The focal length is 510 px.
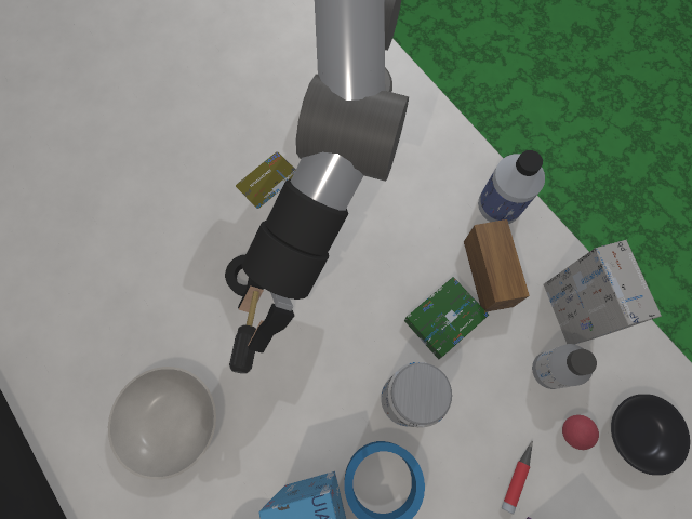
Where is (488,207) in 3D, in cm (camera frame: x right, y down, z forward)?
(20.4, -7.5, 73.8)

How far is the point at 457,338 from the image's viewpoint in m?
0.684

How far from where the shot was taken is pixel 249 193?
780 millimetres

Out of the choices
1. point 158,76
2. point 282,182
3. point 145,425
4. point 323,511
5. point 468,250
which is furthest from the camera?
point 158,76

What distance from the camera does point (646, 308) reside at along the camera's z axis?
56.1 cm

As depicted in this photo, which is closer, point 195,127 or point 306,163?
point 306,163

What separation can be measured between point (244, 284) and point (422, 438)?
316mm

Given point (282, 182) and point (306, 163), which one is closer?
point (306, 163)

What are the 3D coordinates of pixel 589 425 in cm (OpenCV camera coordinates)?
(30.4, 20.7, 64.0)

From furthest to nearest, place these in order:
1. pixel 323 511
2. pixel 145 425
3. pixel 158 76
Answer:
pixel 158 76 > pixel 145 425 > pixel 323 511

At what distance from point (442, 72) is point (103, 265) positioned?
1565mm

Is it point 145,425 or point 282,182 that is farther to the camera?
point 282,182

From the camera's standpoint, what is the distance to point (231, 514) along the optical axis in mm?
648

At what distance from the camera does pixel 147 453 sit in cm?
65.9

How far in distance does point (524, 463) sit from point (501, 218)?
330mm

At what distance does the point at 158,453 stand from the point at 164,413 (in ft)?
0.163

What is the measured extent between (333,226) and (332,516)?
0.261 meters

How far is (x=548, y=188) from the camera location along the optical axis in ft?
5.892

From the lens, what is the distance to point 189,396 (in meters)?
0.685

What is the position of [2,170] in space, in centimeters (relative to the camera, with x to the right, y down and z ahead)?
(-53.0, -13.8, 79.3)

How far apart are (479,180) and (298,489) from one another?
0.505 metres

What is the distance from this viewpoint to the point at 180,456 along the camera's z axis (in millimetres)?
657

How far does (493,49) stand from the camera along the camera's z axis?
77.67 inches
